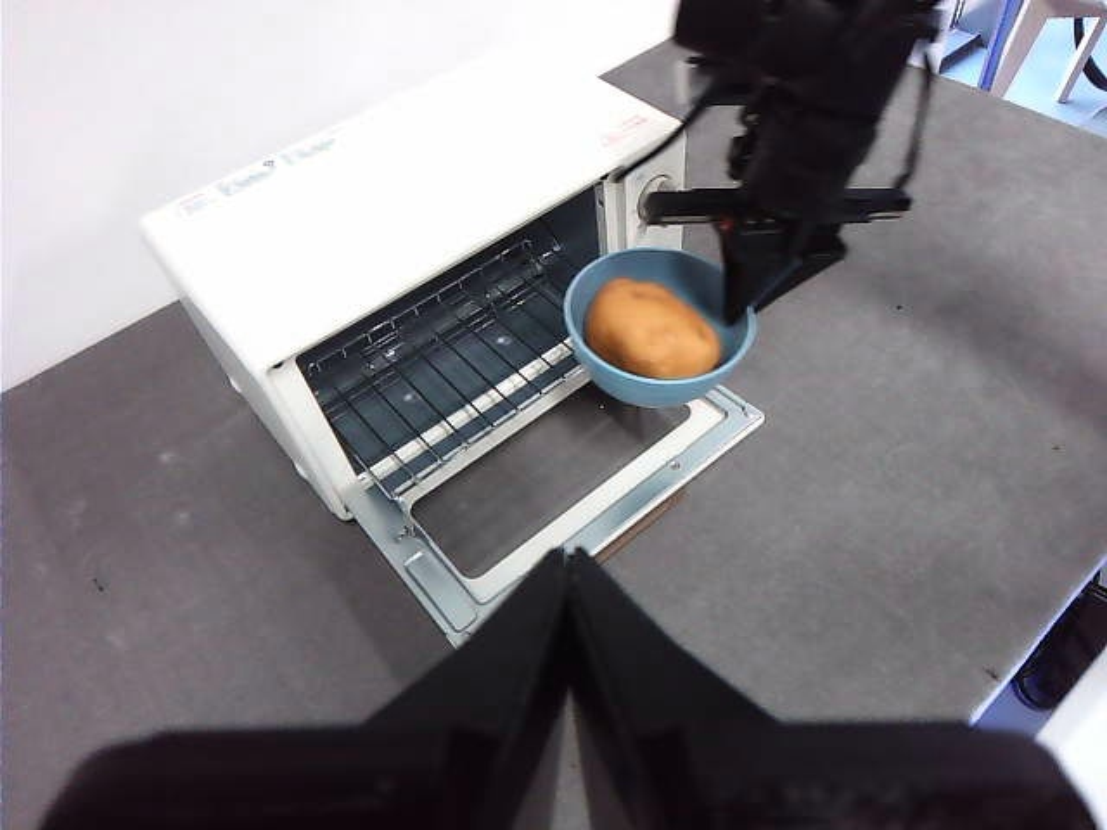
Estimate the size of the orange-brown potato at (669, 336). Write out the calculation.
Real span ≈ 9.5 cm
Opposite edges: (588, 309), (719, 353)
Apparent span = √((719 − 588)² + (353 − 309)²) = 138 px
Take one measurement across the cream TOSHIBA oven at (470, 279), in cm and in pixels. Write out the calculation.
Real span ≈ 38.1 cm
Opposite edges: (366, 113), (626, 528)
Apparent span = √((626 − 366)² + (528 − 113)²) = 490 px
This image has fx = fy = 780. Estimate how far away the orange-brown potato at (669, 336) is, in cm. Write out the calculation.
Distance from the camera = focal length × real span ÷ apparent span = 780 × 9.5 ÷ 138 = 53.7 cm
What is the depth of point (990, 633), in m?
0.53
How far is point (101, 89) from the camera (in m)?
0.66
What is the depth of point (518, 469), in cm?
65.1
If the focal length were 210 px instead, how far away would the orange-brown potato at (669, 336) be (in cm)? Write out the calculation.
Distance from the camera = focal length × real span ÷ apparent span = 210 × 9.5 ÷ 138 = 14.5 cm
